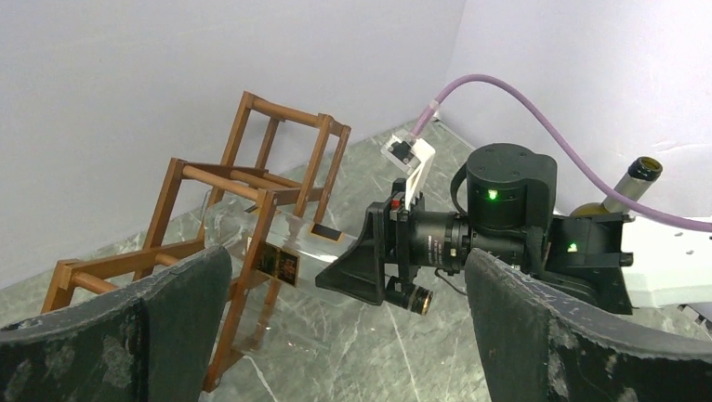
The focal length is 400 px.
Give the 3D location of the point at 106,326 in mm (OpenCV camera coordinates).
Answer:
(-48, 24, 77)

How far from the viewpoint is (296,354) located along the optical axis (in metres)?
0.551

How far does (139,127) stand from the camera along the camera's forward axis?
57.5 centimetres

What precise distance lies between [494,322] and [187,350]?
8.8cm

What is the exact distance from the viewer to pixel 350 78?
0.759 m

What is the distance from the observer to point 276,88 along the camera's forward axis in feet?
2.212

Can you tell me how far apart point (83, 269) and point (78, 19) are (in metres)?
0.294

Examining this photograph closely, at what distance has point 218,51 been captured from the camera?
0.577 meters

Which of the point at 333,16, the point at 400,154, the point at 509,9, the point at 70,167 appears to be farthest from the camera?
the point at 509,9

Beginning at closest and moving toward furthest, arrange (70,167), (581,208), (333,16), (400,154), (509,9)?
(400,154), (581,208), (70,167), (333,16), (509,9)

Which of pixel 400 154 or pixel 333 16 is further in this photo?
pixel 333 16

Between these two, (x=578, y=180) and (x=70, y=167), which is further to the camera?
(x=578, y=180)

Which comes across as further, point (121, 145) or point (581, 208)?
point (121, 145)

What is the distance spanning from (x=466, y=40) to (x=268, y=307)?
0.671m

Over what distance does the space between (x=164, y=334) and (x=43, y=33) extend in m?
0.508

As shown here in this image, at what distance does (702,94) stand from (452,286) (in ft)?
1.484

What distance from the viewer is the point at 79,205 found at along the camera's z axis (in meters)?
0.588

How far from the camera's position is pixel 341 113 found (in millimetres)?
800

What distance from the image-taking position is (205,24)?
1.782 ft

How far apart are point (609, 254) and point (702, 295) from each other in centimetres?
6.6

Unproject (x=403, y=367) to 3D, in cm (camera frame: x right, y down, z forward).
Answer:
(6.6, 22.9, 54.7)

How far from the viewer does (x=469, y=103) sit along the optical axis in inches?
35.79

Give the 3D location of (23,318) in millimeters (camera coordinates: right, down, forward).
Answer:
(-460, 164, 557)
